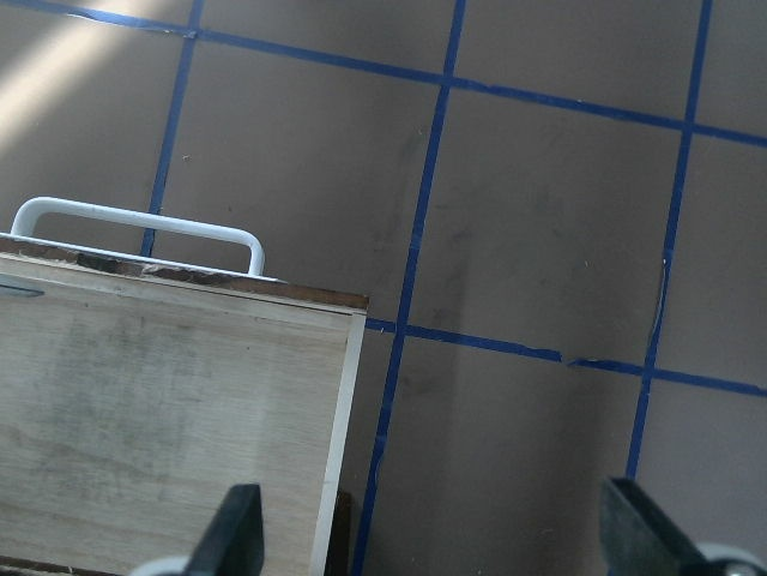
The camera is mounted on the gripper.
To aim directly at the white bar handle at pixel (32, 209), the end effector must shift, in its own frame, up.
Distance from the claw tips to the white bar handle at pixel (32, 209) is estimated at 34 cm.
